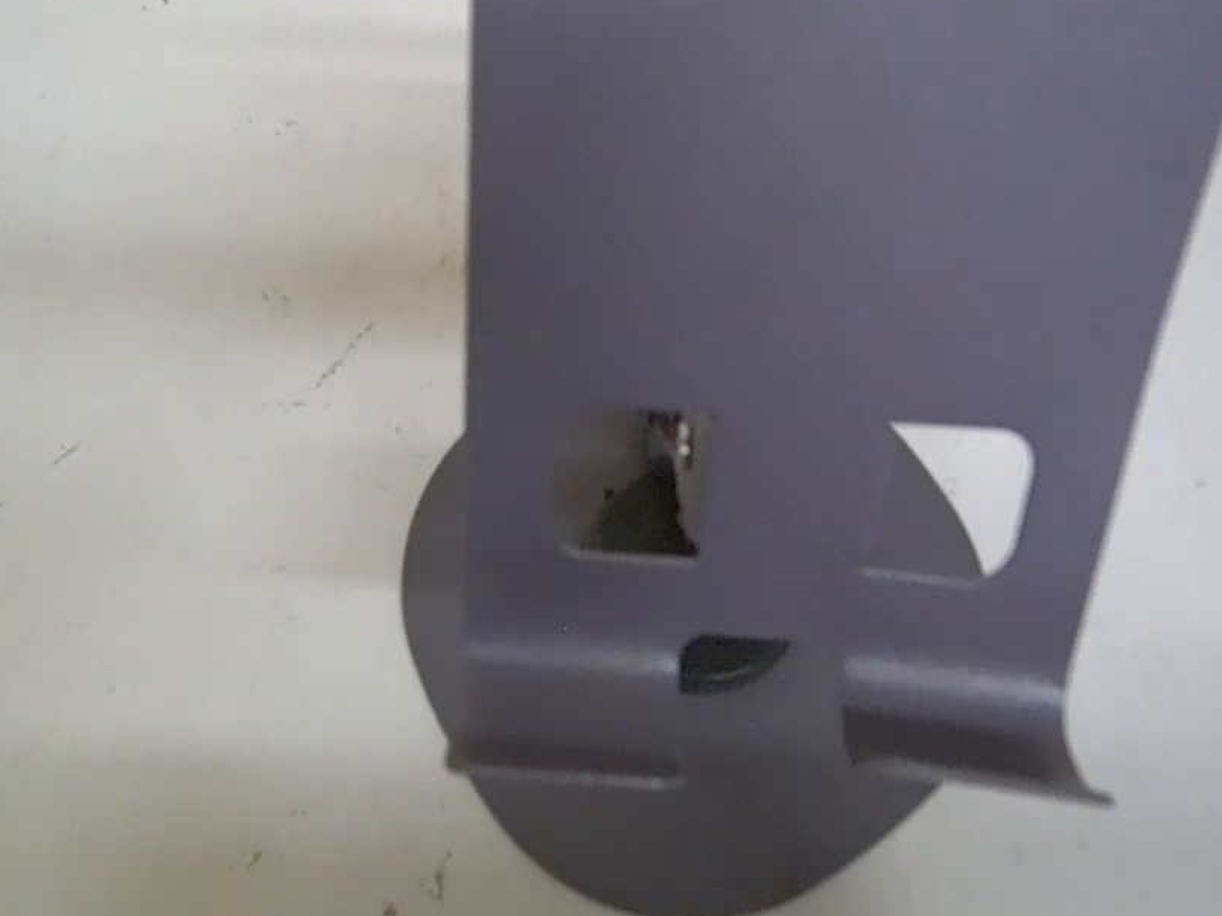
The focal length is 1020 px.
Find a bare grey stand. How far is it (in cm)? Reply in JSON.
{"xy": [851, 184], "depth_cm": 7.6}
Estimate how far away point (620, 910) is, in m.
0.131
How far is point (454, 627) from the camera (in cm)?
14.9
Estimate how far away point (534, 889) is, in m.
0.133
